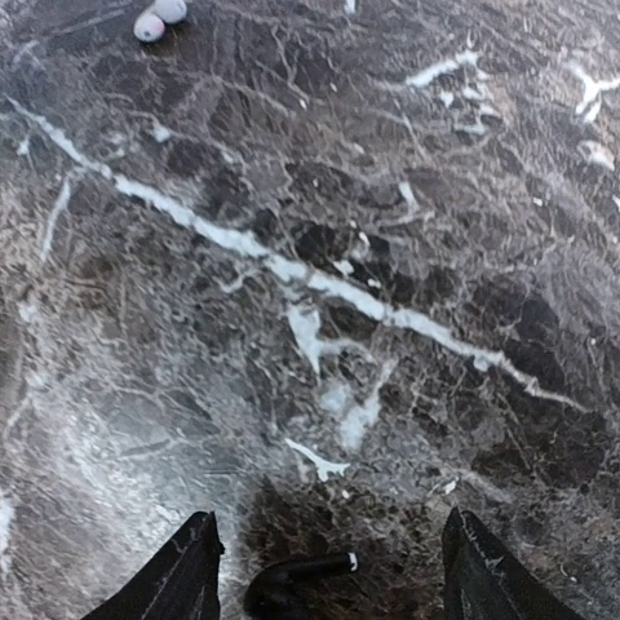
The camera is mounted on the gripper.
lateral and vertical gripper move to the white earbud near 149,29 (inches)	left 3.3; up 5.2
the white earbud near 149,29 along-axis offset from the jaw tips (inches)	5.5
